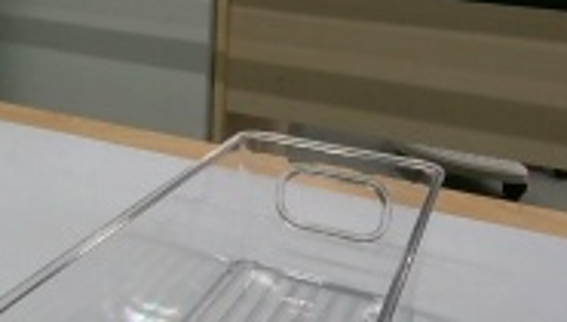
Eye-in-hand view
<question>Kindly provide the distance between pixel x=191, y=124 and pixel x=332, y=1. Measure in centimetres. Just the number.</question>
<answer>46.0</answer>
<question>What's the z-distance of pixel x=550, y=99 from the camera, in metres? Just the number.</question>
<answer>1.391</answer>
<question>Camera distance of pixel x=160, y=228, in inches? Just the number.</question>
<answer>10.4</answer>
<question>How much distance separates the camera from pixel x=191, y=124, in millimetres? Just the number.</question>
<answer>1658</answer>
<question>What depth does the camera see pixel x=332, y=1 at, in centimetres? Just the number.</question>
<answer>147.0</answer>
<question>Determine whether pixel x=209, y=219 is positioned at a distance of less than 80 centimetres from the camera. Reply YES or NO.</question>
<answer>YES.</answer>
